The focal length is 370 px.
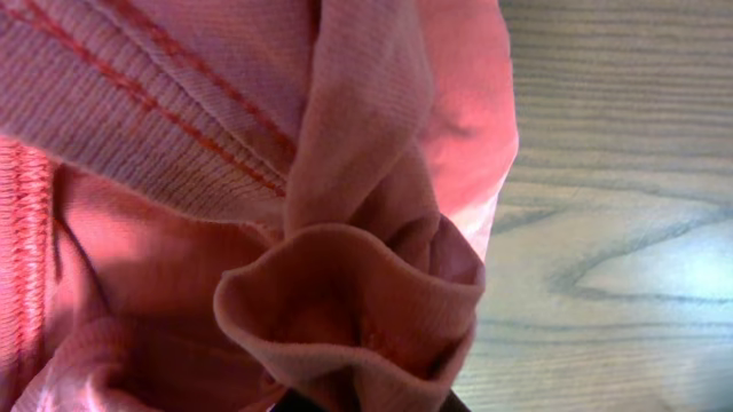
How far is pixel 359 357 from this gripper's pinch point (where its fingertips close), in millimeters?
29

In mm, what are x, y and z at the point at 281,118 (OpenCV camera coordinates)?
(-28, -28, 117)

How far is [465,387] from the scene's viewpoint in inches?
9.12

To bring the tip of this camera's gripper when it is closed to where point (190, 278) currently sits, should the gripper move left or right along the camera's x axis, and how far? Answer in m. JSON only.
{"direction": "left", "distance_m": 0.082}

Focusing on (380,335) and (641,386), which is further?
(641,386)

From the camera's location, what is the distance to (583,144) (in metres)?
0.176

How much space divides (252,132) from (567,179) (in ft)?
0.492

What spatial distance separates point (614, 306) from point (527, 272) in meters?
0.067

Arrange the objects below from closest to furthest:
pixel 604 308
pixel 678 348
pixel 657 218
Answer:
pixel 657 218
pixel 604 308
pixel 678 348

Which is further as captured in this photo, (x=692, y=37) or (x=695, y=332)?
(x=695, y=332)

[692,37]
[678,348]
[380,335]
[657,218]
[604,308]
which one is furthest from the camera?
[678,348]

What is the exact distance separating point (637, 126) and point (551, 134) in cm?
4.3

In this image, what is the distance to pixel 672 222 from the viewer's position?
20.0cm

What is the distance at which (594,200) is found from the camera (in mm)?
189

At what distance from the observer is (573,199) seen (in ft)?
0.615

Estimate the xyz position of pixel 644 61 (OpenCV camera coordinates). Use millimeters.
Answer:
(122, -65, 163)

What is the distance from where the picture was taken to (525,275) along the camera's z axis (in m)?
0.203

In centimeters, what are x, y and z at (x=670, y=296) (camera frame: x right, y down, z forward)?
(18.2, 5.4, 22.2)

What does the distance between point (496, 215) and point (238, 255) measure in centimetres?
12.5

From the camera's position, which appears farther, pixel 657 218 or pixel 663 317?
pixel 663 317

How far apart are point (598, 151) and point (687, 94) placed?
47 millimetres

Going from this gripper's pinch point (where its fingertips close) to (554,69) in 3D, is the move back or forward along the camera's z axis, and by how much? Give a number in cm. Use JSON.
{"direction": "forward", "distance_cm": 6.5}

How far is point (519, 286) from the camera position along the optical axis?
20.6 centimetres

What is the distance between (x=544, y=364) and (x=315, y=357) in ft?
0.708

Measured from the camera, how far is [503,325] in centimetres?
21.5

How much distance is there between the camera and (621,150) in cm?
18.0

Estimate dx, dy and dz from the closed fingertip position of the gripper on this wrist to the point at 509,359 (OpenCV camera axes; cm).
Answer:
(8.7, 6.0, 13.2)
